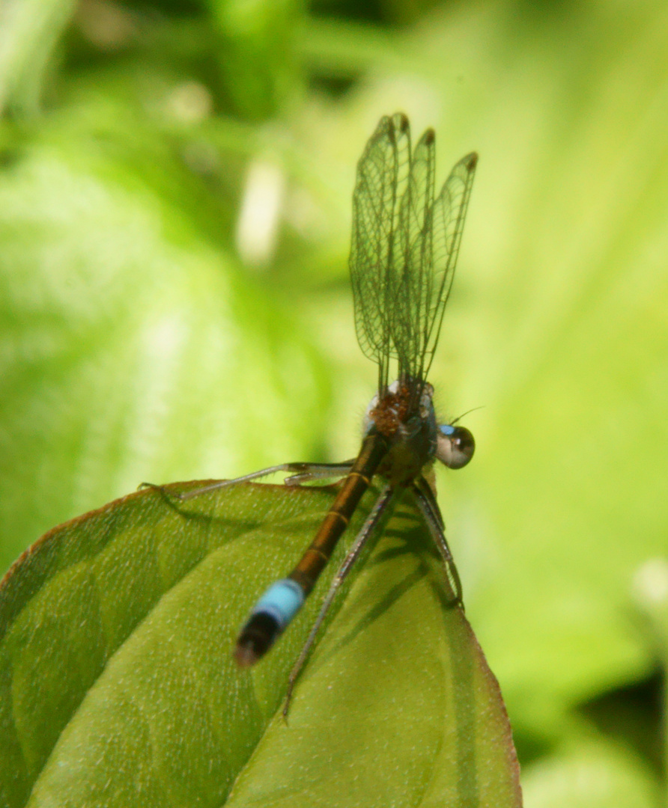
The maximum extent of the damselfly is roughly 3.3 cm.
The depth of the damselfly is 7.2 cm.
